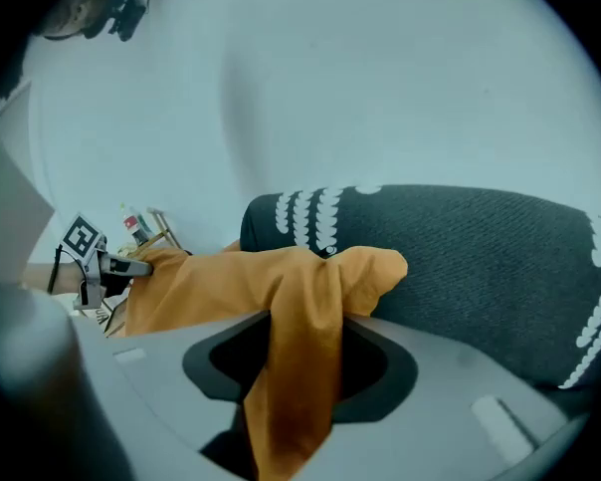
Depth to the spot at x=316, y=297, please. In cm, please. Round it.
Approximately 10 centimetres
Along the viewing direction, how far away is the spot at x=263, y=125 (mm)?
Approximately 326 millimetres
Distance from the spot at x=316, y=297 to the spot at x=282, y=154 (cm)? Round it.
Approximately 36 centimetres
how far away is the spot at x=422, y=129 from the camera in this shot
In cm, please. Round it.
Approximately 15 centimetres
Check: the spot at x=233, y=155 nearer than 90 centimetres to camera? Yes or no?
Yes
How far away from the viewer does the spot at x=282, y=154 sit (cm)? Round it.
Approximately 34 centimetres
